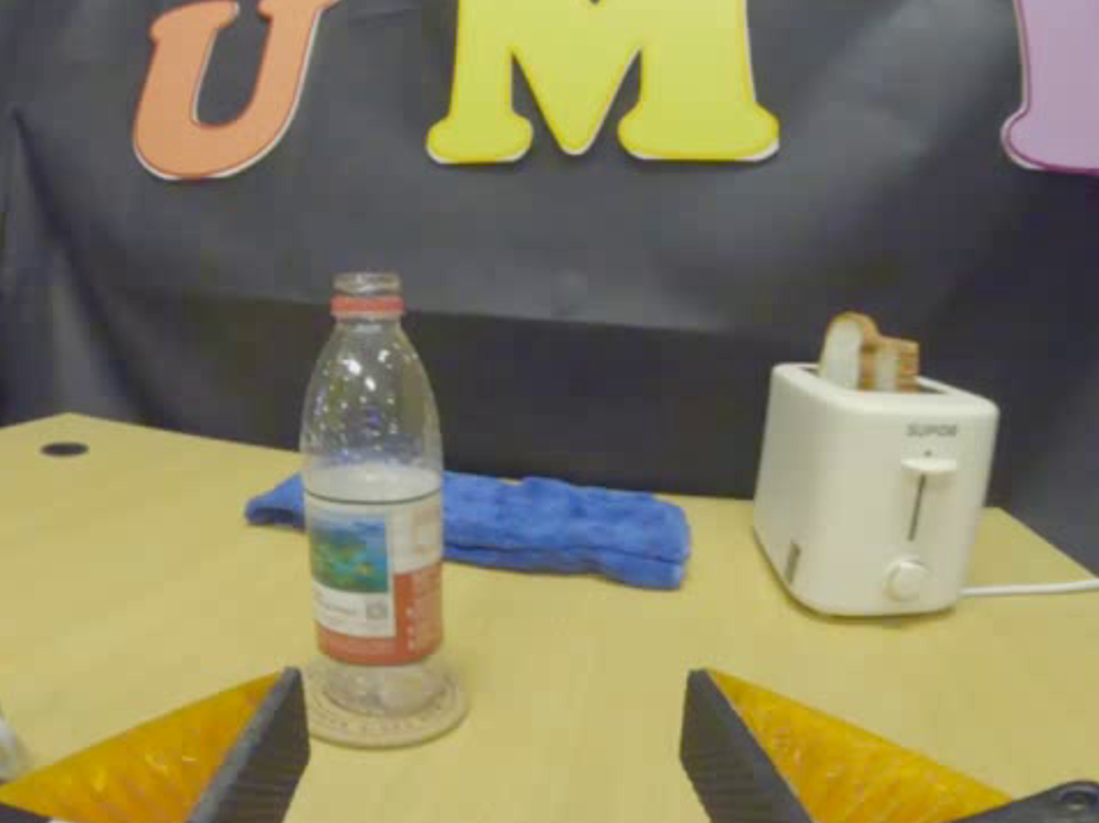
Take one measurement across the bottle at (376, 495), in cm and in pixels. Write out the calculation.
Actual span ≈ 6.1 cm
Edge pixels: (305, 497), (441, 494)
Span in pixels = √((441 - 305)² + (497 - 494)²) = 136 px
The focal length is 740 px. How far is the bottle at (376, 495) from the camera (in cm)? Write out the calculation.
Depth = focal length · actual span / span in pixels = 740 · 6.1 / 136 = 33.2 cm
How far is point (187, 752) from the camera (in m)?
0.102
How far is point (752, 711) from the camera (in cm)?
11.8
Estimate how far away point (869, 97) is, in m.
0.594
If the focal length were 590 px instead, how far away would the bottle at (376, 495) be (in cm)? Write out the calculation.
Depth = focal length · actual span / span in pixels = 590 · 6.1 / 136 = 26.5 cm
